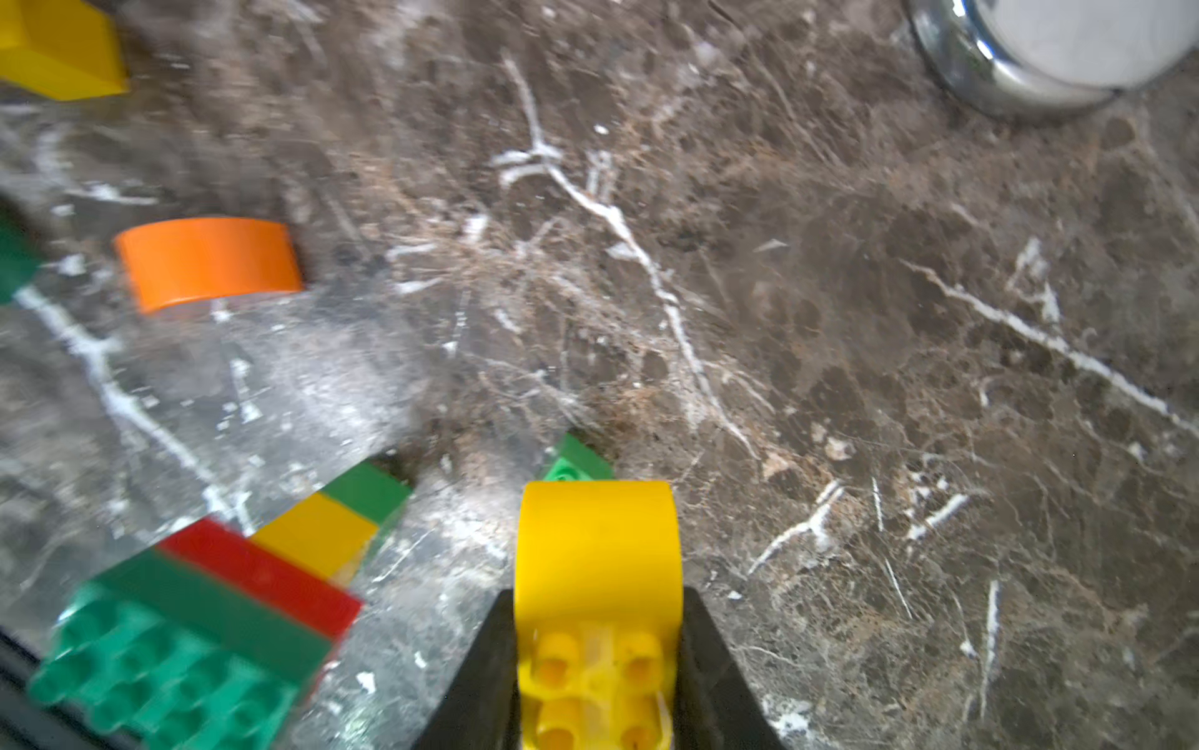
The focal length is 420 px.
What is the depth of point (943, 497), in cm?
23.7
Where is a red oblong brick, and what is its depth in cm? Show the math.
Position in the image: (202, 545)
Endpoints: (178, 531), (352, 621)
Apparent size = √((352 − 178)² + (621 − 531)²) = 196 px
Physical size ≈ 6.3 cm
Depth = focal length × physical size / apparent size = 420 × 6.3 / 196 = 13.5 cm
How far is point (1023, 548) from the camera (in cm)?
24.2
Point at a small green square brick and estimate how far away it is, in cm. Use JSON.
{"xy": [576, 459], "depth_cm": 20.0}
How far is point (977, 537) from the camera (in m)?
0.240
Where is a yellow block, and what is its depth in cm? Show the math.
Position in the image: (318, 535)
Endpoints: (282, 515), (361, 557)
Apparent size = √((361 − 282)² + (557 − 515)²) = 89 px
Physical size ≈ 3.4 cm
Depth = focal length × physical size / apparent size = 420 × 3.4 / 89 = 16.0 cm
